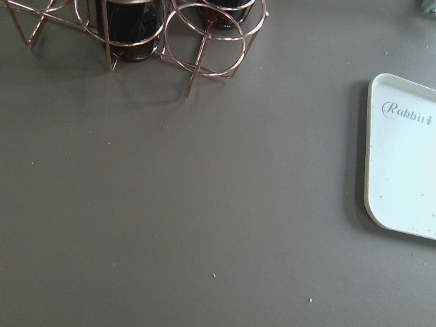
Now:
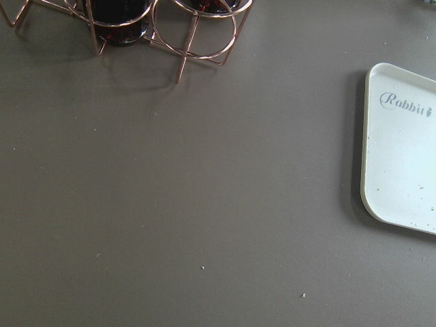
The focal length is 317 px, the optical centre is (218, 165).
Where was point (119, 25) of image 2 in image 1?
[133, 45]
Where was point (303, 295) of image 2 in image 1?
[310, 300]
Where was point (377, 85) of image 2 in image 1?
[379, 95]
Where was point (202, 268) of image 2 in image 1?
[213, 275]
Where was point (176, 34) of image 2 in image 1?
[186, 48]
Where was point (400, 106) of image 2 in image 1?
[402, 115]
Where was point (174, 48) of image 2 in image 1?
[185, 64]
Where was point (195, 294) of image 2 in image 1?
[207, 301]
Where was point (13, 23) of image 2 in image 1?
[29, 41]
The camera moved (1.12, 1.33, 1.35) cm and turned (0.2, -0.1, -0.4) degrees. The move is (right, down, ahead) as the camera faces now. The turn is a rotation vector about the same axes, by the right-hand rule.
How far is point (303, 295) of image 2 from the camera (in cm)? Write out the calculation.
Match in image 1: (310, 300)
Lens distortion: small
Without the rotation = (310, 300) rotated by (-0.2, 0.1, 0.4) degrees = (310, 302)
Shift in x = 310 - 303 = 7 px, too small to triangulate
Depth ≈ 33.5 cm
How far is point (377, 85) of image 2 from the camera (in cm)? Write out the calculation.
Match in image 1: (379, 95)
Lens distortion: small
Without the rotation = (379, 95) rotated by (-0.2, 0.1, 0.4) degrees = (380, 97)
Shift in y = 97 - 85 = 12 px
Pixels from centre = 97 - 165 = -68 px
Depth = (focal length · move down - pixels from centre · move ahead) / shift = (317 · 1.33 - (-68) · 1.35) / 12 = (421.61 - (-91.8)) / 12 = 513.41 / 12 = 42.8 cm
